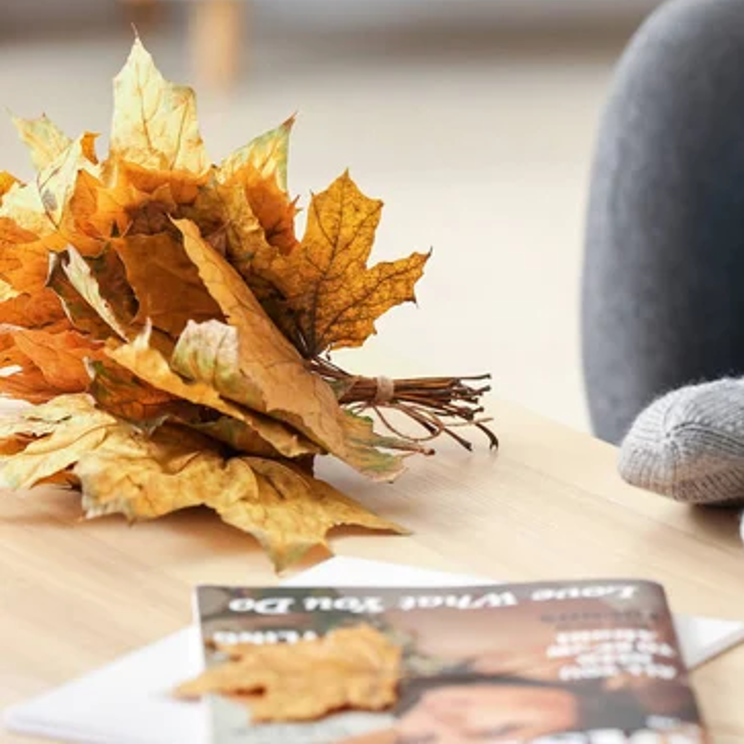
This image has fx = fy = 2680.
I want the one farther from the camera, the spot at pixel x=33, y=579 or the spot at pixel x=671, y=341.
Answer:
spot at pixel x=671, y=341
depth of the bundle of stems
Answer in m. Roughly is fine. Number only.
Answer:
1.7
In three-dimensional space, how far apart are the bundle of stems near x=417, y=402 and the spot at pixel x=175, y=191 (m)? Roughly is fine. Number only.
Answer:
0.2
